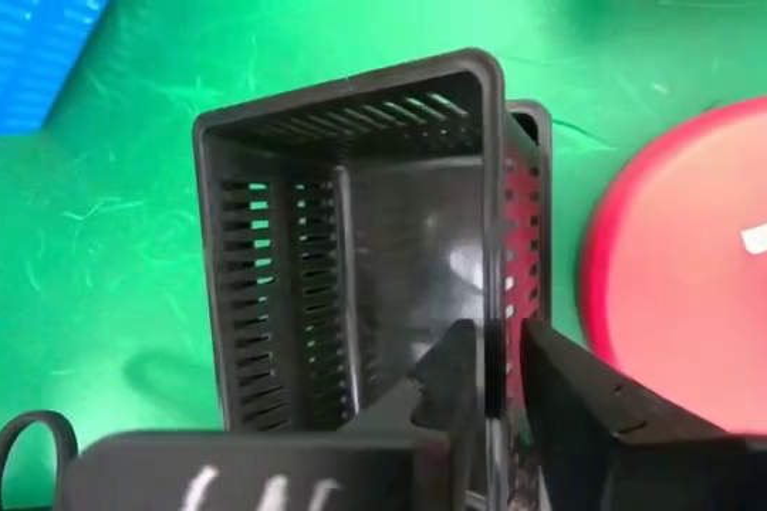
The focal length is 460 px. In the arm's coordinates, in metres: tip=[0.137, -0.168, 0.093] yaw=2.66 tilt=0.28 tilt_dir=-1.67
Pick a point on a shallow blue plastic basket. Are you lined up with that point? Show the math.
Shallow blue plastic basket: at (44, 27)
Going straight down, the gripper lands at: (497, 337)
Offset right in the picture ~ -0.187 m
Offset up in the picture ~ 0.104 m
Picture right, in the arm's axes = (cos(yaw), sin(yaw)) = (cos(2.66), sin(2.66)) = (-0.886, 0.463)
Picture up, in the arm's axes = (-sin(yaw), cos(yaw)) = (-0.463, -0.886)
Move = offset right * picture right + offset up * picture up = -0.187 * (-0.886, 0.463) + 0.104 * (-0.463, -0.886) = (0.118, -0.179) m
New position = tip + move = (0.137, -0.168) + (0.118, -0.179) = (0.255, -0.347) m
Distance to move = sqrt(0.118**2 + (-0.179)**2) = 0.214 m
Lined up (within 0.02 m)? 0.214 >= 0.02, so no
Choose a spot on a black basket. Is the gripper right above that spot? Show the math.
Black basket: at (372, 172)
Going straight down, the gripper lands at: (497, 337)
Offset right in the picture ~ -0.056 m
Offset up in the picture ~ 0.046 m
Picture right, in the arm's axes = (cos(yaw), sin(yaw)) = (cos(2.66), sin(2.66)) = (-0.886, 0.463)
Picture up, in the arm's axes = (-sin(yaw), cos(yaw)) = (-0.463, -0.886)
Move = offset right * picture right + offset up * picture up = -0.056 * (-0.886, 0.463) + 0.046 * (-0.463, -0.886) = (0.028, -0.067) m
New position = tip + move = (0.137, -0.168) + (0.028, -0.067) = (0.165, -0.235) m
Distance to move = sqrt(0.028**2 + (-0.067)**2) = 0.073 m
Lined up (within 0.02 m)? 0.073 >= 0.02, so no
